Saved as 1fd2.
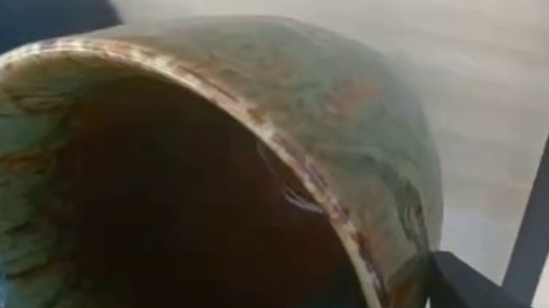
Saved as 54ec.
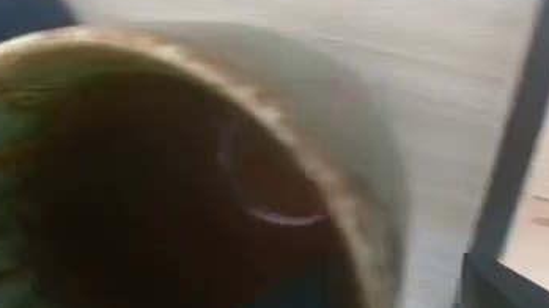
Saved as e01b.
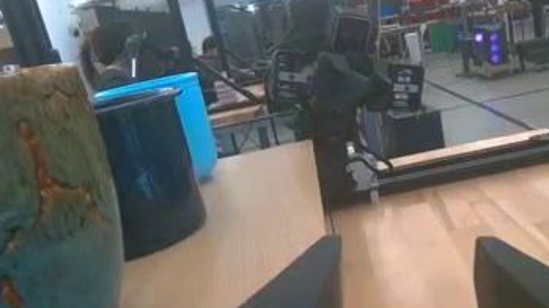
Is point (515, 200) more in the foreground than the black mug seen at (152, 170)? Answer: No
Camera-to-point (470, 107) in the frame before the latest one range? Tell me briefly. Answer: Somewhere near 17.5cm.
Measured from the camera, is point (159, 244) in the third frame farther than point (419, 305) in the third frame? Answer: No
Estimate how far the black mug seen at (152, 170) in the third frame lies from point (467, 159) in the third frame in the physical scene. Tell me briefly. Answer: The distance is about 61.5cm.
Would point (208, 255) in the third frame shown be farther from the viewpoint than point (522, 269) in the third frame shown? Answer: Yes
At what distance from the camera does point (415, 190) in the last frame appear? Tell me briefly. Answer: It's roughly 74.0cm from the lens.
